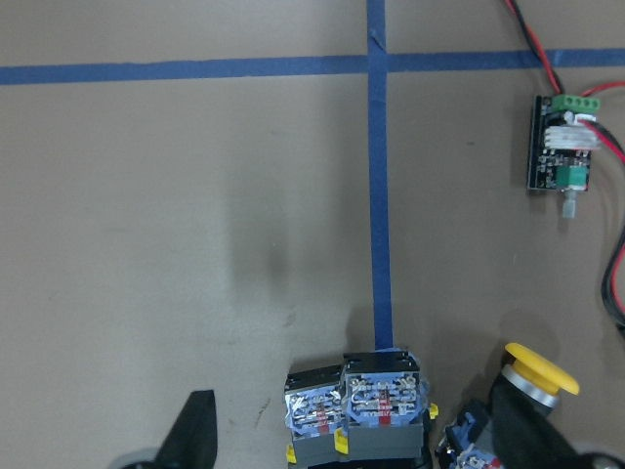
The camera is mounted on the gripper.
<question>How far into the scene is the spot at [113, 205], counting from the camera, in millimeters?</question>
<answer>Around 249 millimeters.</answer>
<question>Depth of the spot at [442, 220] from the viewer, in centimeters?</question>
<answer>Around 25.1 centimeters.</answer>
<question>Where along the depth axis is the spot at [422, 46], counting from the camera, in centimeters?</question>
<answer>Around 24.7 centimeters.</answer>
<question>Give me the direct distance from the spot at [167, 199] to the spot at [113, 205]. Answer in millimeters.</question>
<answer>Around 30 millimeters.</answer>
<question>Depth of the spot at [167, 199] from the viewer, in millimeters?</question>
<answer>Around 249 millimeters.</answer>
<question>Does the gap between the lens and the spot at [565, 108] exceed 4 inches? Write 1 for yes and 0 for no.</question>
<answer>1</answer>
